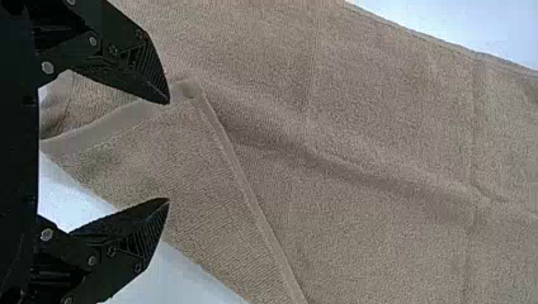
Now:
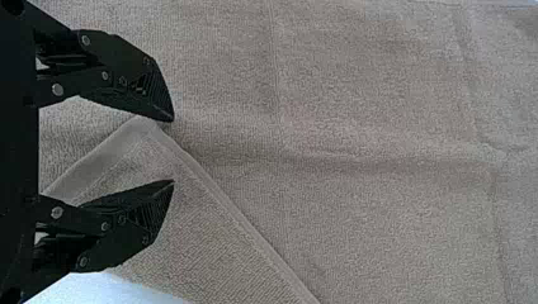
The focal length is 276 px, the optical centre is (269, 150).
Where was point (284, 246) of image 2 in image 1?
[281, 231]
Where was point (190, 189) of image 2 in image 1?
[215, 157]
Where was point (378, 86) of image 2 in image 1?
[396, 113]
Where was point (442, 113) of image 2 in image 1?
[444, 151]
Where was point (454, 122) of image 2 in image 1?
[453, 162]
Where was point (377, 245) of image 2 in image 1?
[362, 251]
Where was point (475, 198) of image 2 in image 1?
[455, 233]
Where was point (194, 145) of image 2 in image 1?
[225, 121]
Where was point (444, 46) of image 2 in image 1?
[460, 93]
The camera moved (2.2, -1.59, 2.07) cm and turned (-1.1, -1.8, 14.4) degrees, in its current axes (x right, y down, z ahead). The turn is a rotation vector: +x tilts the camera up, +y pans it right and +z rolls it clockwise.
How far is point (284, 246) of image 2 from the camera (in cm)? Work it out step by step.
Same point in image 1: (281, 231)
Lens distortion: small
With the camera's turn undone = (281, 231) rotated by (1.1, 1.8, -14.4) degrees = (309, 219)
Parallax in y = 219 - 246 = -27 px
Pixels from centre = 219 - 150 = 69 px
Depth = (focal length × move down - pixels from centre × move ahead) / parallax = (276 × (-1.59) - 69 × 2.07) / (-27) = (-438.84 - 142.83) / (-27) = -581.67 / (-27) = 21.5 cm
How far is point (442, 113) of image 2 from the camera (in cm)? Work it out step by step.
Same point in image 1: (444, 151)
Lens distortion: small
With the camera's turn undone = (444, 151) rotated by (1.1, 1.8, -14.4) degrees = (451, 100)
Parallax in y = 100 - 113 = -13 px
Pixels from centre = 100 - 150 = -50 px
Depth = (focal length × move down - pixels from centre × move ahead) / parallax = (276 × (-1.59) - (-50) × 2.07) / (-13) = (-438.84 - (-103.5)) / (-13) = -335.34 / (-13) = 25.8 cm
